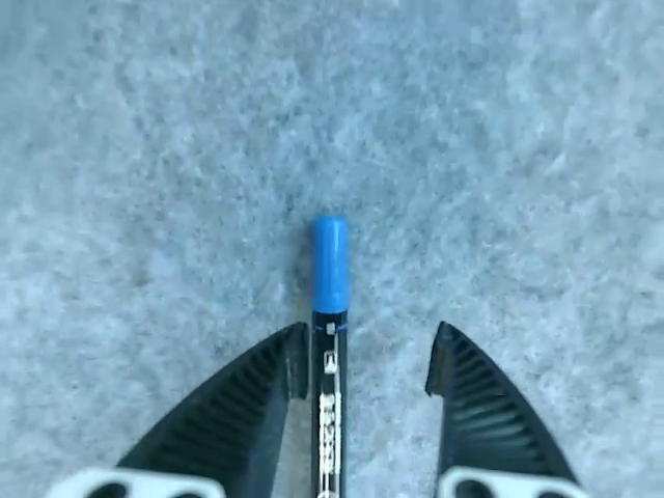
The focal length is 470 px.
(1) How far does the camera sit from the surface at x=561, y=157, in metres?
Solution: 0.134 metres.
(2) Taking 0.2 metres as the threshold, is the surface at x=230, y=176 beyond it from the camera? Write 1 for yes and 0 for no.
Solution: 0
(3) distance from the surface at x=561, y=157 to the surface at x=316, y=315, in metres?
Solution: 0.083 metres.
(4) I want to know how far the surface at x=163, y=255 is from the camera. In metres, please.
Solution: 0.127 metres.
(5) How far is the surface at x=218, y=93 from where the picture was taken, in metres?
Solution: 0.121 metres.
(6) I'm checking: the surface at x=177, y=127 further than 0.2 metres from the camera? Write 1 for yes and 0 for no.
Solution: 0
